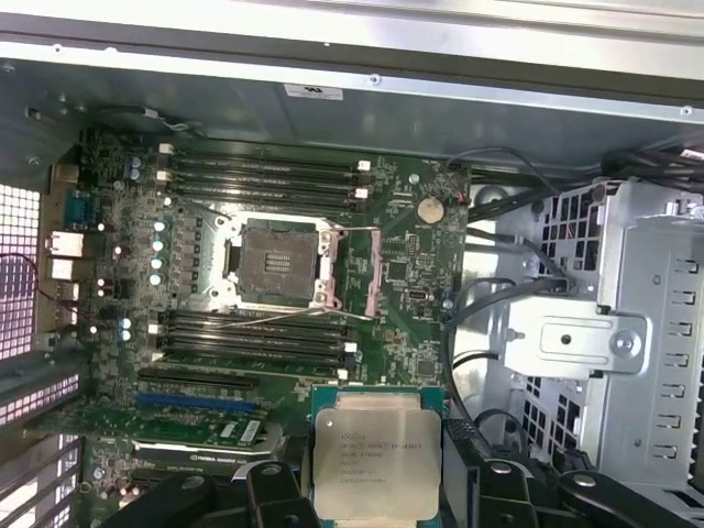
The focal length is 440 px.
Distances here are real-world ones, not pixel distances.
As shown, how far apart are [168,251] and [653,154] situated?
1.121 ft

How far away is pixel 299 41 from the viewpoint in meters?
0.19

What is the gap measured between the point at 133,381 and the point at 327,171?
227 mm

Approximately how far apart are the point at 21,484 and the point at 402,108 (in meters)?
0.34

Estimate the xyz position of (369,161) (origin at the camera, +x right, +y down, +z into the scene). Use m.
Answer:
(0.013, -0.085, 0.341)

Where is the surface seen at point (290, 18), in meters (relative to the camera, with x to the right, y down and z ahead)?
(-0.051, -0.210, 0.360)

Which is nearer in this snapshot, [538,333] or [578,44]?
[538,333]

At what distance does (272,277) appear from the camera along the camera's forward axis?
34.0 centimetres

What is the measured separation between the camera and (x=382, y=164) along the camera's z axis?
0.34 m

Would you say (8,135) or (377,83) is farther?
(8,135)

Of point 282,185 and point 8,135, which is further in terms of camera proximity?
point 282,185

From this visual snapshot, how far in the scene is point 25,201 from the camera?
29.1 centimetres

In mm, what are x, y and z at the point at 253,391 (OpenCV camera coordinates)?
(-78, 97, 345)

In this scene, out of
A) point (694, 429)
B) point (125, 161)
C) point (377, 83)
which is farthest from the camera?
point (125, 161)

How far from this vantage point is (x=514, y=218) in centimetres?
36.1

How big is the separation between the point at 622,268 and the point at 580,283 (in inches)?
1.13

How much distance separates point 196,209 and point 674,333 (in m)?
0.34

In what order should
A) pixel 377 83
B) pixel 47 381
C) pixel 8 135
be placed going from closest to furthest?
pixel 377 83
pixel 8 135
pixel 47 381

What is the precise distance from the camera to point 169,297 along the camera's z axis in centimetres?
34.3

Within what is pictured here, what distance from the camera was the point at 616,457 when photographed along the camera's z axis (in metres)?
0.27

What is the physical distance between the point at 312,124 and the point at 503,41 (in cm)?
19.2

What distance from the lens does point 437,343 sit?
0.35m

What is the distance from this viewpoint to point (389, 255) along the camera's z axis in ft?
1.13
